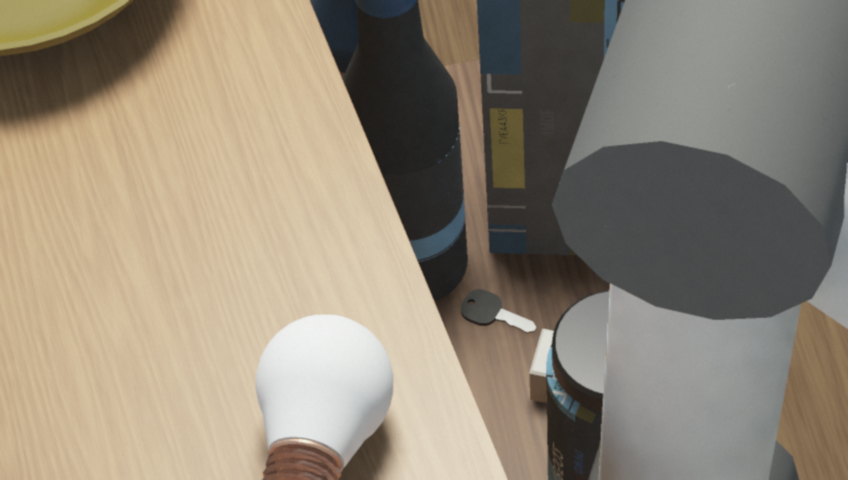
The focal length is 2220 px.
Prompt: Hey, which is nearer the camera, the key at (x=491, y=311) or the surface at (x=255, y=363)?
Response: That would be the surface at (x=255, y=363).

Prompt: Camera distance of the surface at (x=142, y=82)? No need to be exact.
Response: I'd say 35 in.

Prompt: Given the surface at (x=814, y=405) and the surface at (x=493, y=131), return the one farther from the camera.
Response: The surface at (x=814, y=405) is more distant.

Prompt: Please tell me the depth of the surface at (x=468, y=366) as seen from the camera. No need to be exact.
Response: The camera is 46 in from the surface at (x=468, y=366).

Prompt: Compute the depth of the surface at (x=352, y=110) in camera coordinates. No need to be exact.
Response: Its depth is about 34 in.

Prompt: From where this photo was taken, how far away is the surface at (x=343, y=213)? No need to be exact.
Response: It's roughly 33 in from the lens.

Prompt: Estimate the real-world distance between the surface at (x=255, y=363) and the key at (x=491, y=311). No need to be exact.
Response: Close to 16 in.

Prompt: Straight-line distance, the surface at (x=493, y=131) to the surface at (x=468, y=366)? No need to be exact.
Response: Just about 5 in.

